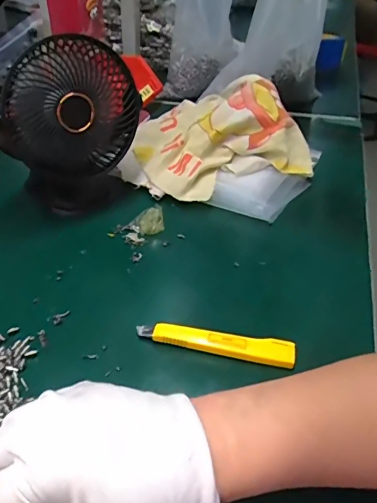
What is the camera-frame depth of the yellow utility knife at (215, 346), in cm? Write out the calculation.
Opposite edges: (136, 327), (295, 356)
Actual size across the view ~ 13.4 cm
Size in pixels = sqrt((295 - 136)**2 + (356 - 327)**2) = 162 px
Focal length ~ 440 px
Depth = focal length * actual size / size in pixels = 440 * 13.4 / 162 = 36.4 cm
